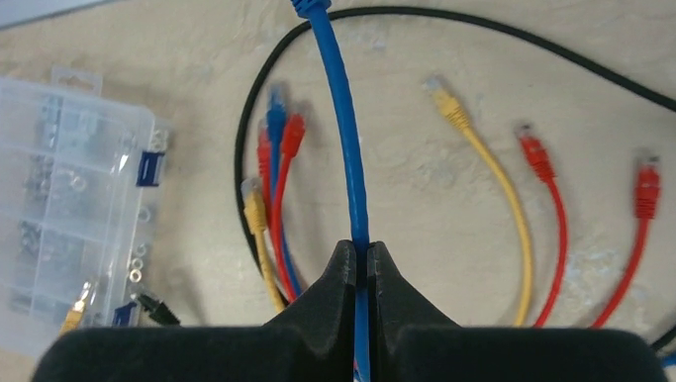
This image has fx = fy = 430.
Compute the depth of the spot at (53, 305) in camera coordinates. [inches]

about 13.0 inches

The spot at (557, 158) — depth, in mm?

about 290 millimeters

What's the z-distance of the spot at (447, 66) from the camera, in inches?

about 12.0 inches

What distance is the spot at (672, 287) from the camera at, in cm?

about 27.5 centimeters

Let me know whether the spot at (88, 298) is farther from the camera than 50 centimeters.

no

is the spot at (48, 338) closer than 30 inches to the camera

yes

